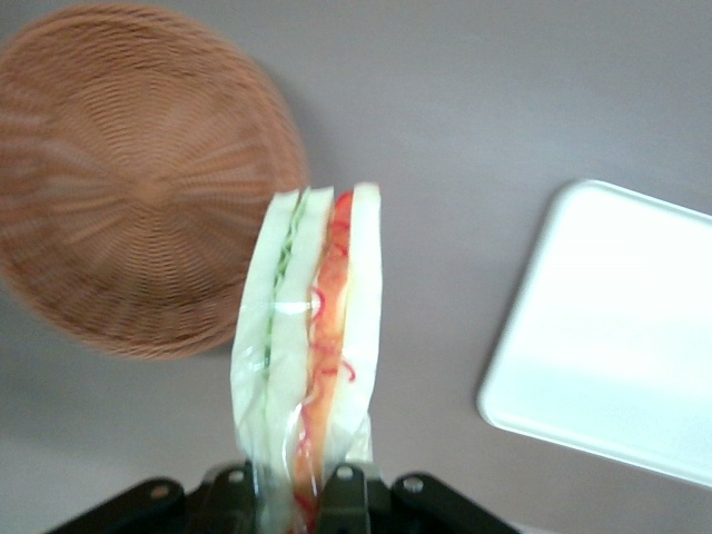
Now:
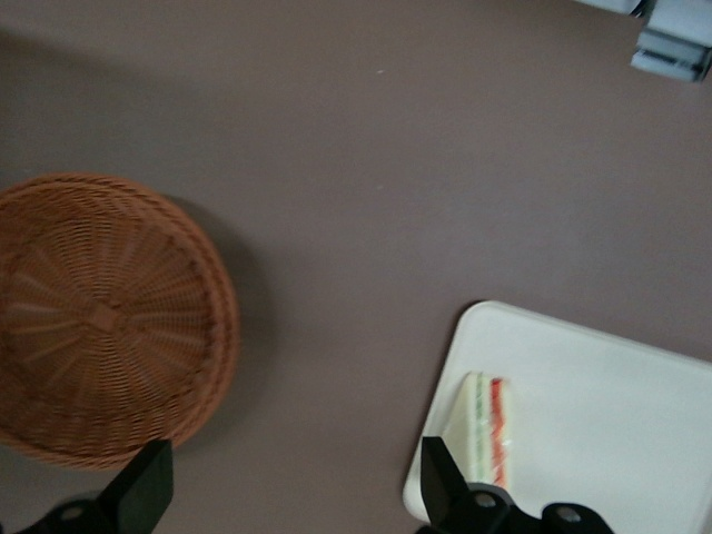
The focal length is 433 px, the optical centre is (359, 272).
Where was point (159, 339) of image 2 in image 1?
[212, 220]
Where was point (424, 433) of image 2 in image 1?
[507, 335]
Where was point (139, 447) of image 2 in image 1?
[190, 337]
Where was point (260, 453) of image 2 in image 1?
hidden
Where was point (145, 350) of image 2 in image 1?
[196, 232]
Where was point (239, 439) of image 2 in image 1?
hidden
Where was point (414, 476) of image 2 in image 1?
[493, 382]
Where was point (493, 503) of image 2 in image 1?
on the gripper
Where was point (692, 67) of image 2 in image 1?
out of view
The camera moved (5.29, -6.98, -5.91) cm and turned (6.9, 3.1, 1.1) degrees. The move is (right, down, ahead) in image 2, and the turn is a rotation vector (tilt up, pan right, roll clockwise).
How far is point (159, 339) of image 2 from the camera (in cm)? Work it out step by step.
In image 1: (212, 220)
Lens distortion: small
With the camera's turn undone = (212, 220) rotated by (-6.9, -3.1, -1.1) degrees = (186, 275)
Shift in y = 275 − 339 = -64 px
Pixels from centre = 275 − 272 = 3 px
Depth = (focal length × move down − pixels from centre × move ahead) ÷ shift = (433 × (-6.98) − 3 × (-5.91)) ÷ (-64) = (-3022.34 − (-17.73)) ÷ (-64) = -3004.61 ÷ (-64) = 46.9 cm
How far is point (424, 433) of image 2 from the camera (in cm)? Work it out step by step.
In image 1: (507, 335)
Lens distortion: small
With the camera's turn undone = (507, 335) rotated by (-6.9, -3.1, -1.1) degrees = (486, 385)
Shift in x = 486 − 424 = 62 px
Pixels from centre = 486 − 359 = 127 px
Depth = (focal length × move right − pixels from centre × move ahead) ÷ shift = (433 × 5.29 − 127 × (-5.91)) ÷ 62 = (2290.57 − (-750.57)) ÷ 62 = 3041.14 ÷ 62 = 49.1 cm
